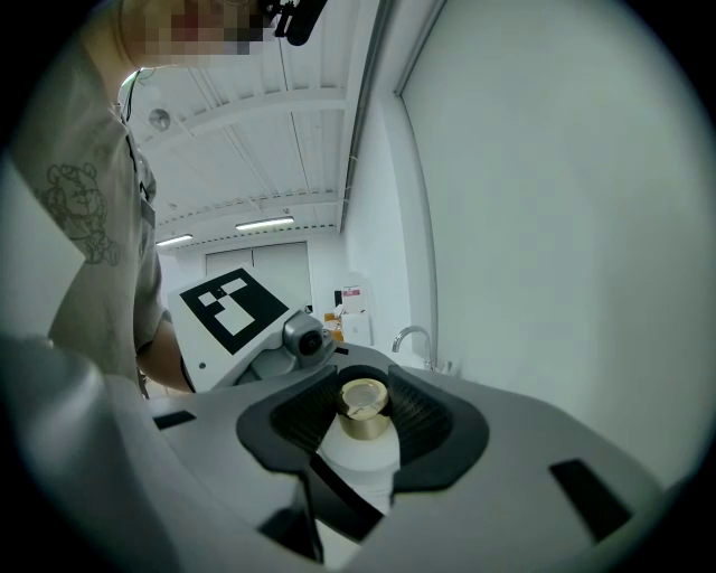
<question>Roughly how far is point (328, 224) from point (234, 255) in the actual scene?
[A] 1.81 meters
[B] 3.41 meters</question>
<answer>B</answer>
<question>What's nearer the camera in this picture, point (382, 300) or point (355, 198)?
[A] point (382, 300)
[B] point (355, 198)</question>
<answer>A</answer>
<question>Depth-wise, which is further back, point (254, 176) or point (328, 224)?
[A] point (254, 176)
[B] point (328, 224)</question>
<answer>B</answer>
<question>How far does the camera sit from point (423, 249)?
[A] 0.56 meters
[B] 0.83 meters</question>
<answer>B</answer>
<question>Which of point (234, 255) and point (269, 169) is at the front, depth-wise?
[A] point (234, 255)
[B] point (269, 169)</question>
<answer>B</answer>
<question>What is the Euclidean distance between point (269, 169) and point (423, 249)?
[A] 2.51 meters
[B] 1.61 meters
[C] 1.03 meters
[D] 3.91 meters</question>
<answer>A</answer>
